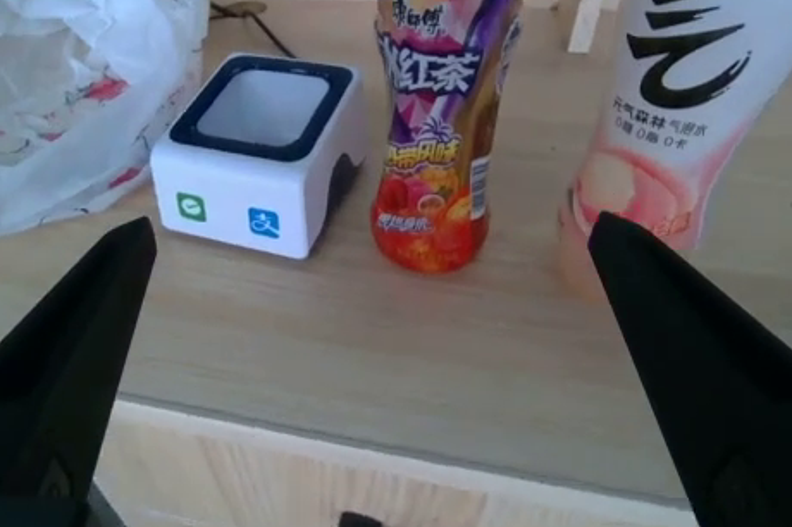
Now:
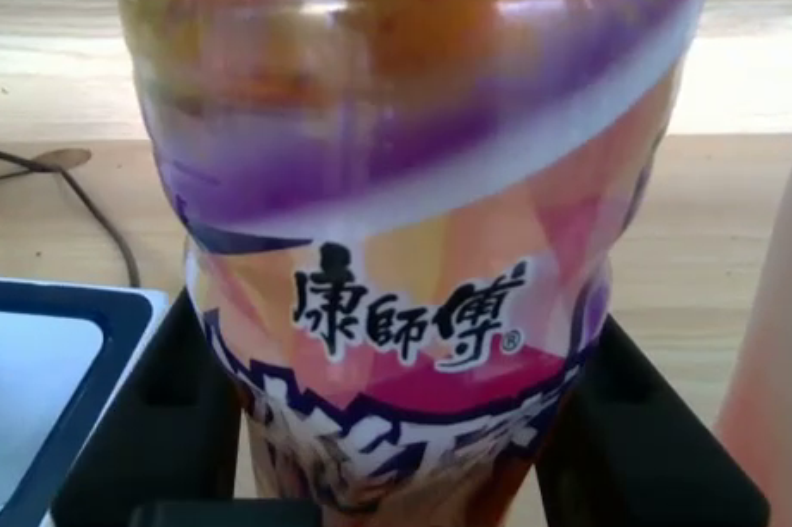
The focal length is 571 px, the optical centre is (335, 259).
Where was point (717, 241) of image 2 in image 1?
hidden
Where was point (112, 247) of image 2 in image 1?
hidden
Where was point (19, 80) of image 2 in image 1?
out of view
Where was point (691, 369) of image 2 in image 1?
hidden
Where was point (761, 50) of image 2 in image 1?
out of view
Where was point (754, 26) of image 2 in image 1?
out of view
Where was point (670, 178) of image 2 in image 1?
hidden
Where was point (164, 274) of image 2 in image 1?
hidden
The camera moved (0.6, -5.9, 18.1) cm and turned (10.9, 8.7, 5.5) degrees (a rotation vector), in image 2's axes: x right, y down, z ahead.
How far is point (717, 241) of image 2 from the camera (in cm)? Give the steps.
In image 1: hidden, so can't triangulate
Depth ≈ 31.2 cm
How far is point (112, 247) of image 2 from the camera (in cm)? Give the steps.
In image 1: hidden, so can't triangulate
Depth ≈ 34.0 cm
